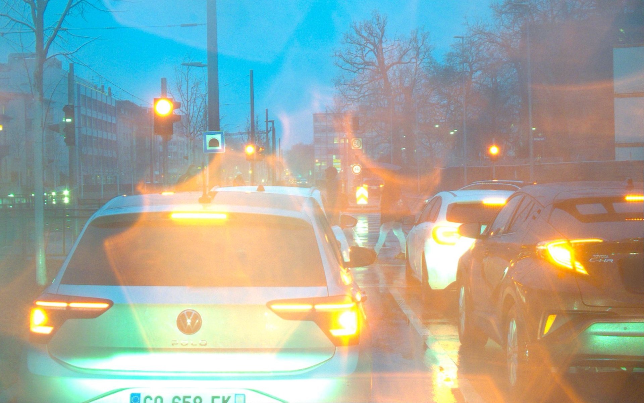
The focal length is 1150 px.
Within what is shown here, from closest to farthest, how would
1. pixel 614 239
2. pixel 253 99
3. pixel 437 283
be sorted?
pixel 614 239 < pixel 437 283 < pixel 253 99

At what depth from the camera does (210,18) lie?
31434 mm

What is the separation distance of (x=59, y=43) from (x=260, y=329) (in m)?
10.0

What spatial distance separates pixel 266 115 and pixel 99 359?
2681 cm

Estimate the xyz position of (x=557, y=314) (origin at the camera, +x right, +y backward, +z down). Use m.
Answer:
(1.52, -7.35, 0.74)

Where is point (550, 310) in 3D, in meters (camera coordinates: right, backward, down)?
(1.48, -7.36, 0.72)

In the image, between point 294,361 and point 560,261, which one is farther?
point 560,261

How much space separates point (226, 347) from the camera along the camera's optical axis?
202 inches

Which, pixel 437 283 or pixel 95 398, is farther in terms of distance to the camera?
pixel 437 283

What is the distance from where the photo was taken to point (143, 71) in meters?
31.4

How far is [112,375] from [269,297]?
786 millimetres

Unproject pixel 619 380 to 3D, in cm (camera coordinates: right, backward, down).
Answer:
(190, -729, 115)

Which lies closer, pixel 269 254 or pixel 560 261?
pixel 269 254

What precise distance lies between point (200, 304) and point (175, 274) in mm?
173

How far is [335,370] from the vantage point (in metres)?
5.22

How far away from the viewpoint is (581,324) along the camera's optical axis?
24.1 ft

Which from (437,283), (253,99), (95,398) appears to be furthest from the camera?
(253,99)

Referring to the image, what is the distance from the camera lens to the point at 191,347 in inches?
202

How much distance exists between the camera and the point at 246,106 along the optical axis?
104 feet

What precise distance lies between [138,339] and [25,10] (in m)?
10.1

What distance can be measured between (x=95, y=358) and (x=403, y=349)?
4.54 ft

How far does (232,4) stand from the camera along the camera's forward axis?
103 feet

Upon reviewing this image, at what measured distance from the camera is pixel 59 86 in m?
14.7
